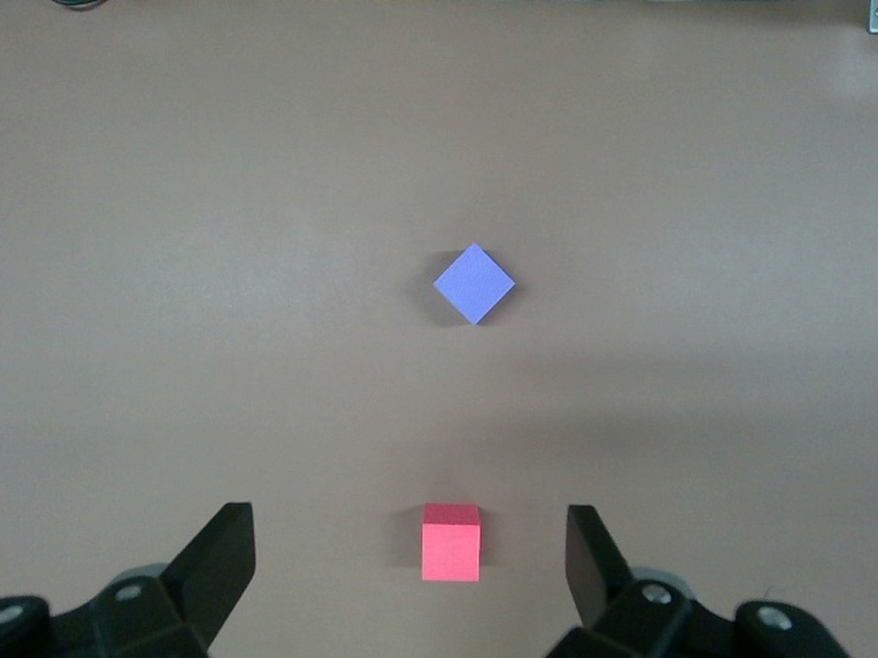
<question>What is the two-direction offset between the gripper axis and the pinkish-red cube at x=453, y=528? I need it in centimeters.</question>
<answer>2.0 centimeters right and 17.4 centimeters down</answer>
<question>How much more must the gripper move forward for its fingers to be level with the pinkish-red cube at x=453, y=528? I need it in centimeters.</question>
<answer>37.6 centimeters</answer>
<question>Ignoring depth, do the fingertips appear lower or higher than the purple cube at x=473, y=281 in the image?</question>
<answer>Lower</answer>
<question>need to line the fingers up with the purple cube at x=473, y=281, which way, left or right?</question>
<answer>Right</answer>
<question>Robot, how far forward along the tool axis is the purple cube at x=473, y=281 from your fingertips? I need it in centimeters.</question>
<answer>39.0 centimeters</answer>
